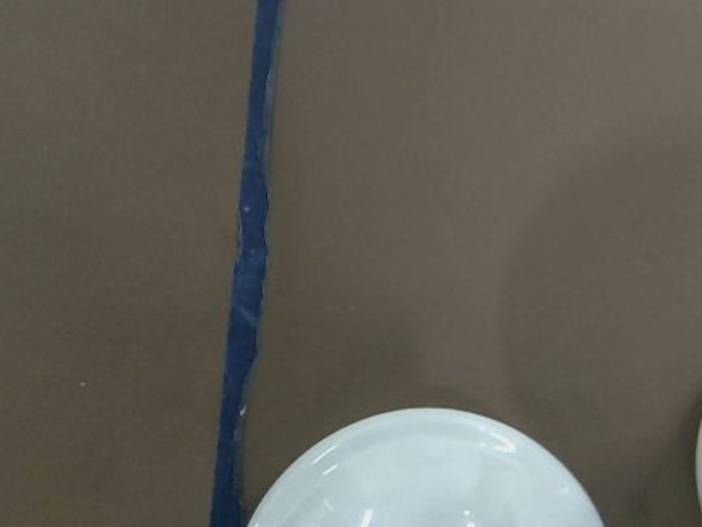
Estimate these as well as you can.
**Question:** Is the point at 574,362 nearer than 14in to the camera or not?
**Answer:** yes

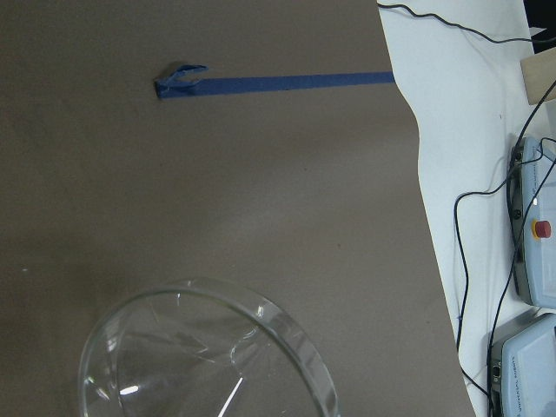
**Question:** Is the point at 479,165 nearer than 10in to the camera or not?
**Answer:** no

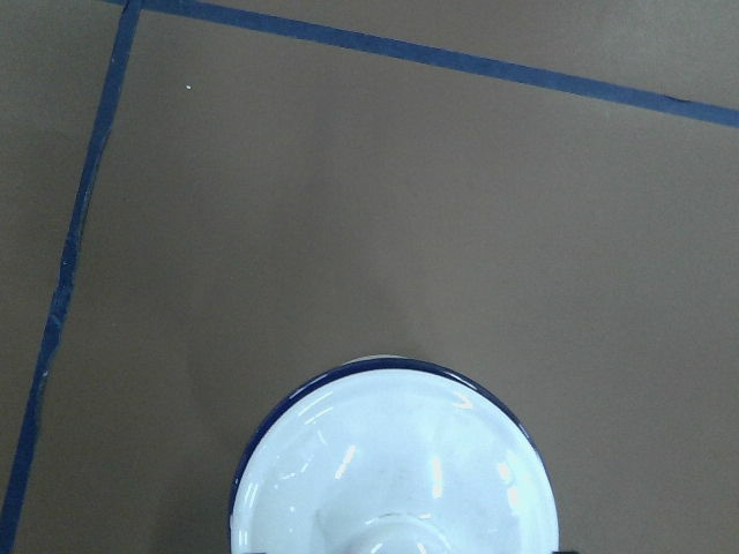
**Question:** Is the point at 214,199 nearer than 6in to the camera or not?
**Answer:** no

